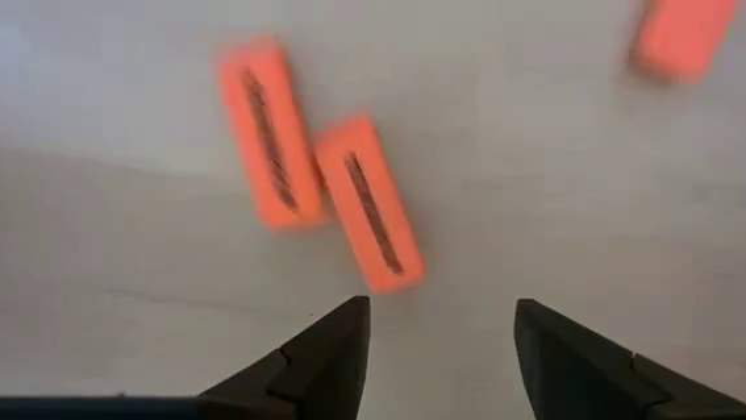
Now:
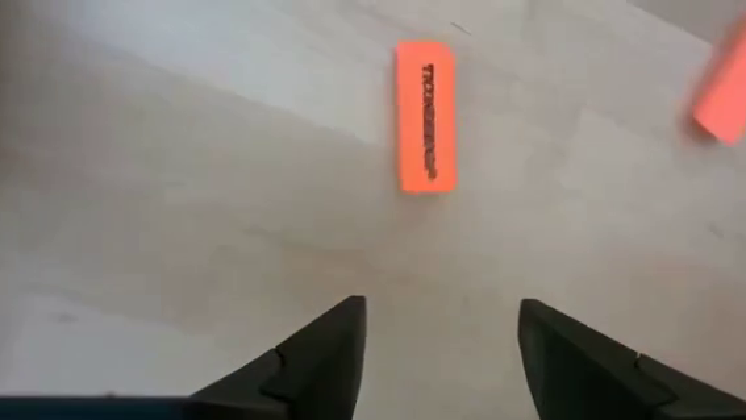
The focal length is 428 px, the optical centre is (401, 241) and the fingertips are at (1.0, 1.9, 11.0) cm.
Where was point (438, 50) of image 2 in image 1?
[259, 49]
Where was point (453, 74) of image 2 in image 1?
[288, 71]
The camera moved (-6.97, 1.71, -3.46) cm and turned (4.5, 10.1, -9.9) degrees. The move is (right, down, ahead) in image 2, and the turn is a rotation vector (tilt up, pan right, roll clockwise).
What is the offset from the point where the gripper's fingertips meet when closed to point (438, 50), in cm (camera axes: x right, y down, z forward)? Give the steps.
Same point in image 1: (259, 49)
Lens distortion: small
Corrected for the turn = (259, 49) rotated by (-4.5, -10.1, 9.9) degrees = (211, 48)
Shift in x = 211 − 438 = -227 px
Pixels from centre = 211 − 401 = -190 px
Depth = (focal length × move right − pixels from centre × move ahead) / shift = (428 × (-6.97) − (-190) × (-3.46)) / (-227) = (-2983.16 − 657.4) / (-227) = -3640.56 / (-227) = 16.0 cm
Right of the camera = (x − centre x) × depth / focal length = (438 − 401) × 16.0 / 428 = 1.4 cm
Down from the camera = (y − centre y) × depth / focal length = (50 − 241) × 16.0 / 428 = -7.1 cm
From the fingertips = (right, down, depth) − fingertips = (1.4, -7.1, 16.0) − (1.0, 1.9, 11.0) = (0.4, -9.0, 5.0) cm
Would closing now pinch that exact spot? no
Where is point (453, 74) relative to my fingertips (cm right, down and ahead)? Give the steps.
Same point in image 1: (288, 71)
Lens distortion: small
Corrected for the turn = (288, 71) rotated by (-4.5, -10.1, 9.9) degrees = (238, 76)
Shift in x = 238 − 453 = -215 px
Pixels from centre = 238 − 401 = -163 px
Depth = (focal length × move right − pixels from centre × move ahead) / shift = (428 × (-6.97) − (-163) × (-3.46)) / (-215) = (-2983.16 − 563.98) / (-215) = -3547.14 / (-215) = 16.5 cm
Right of the camera = (x − centre x) × depth / focal length = (453 − 401) × 16.5 / 428 = 2.0 cm
Down from the camera = (y − centre y) × depth / focal length = (74 − 241) × 16.5 / 428 = -6.4 cm
From the fingertips = (right, down, depth) − fingertips = (2.0, -6.4, 16.5) − (1.0, 1.9, 11.0) = (1.0, -8.3, 5.5) cm
Would closing now pinch that exact spot? no
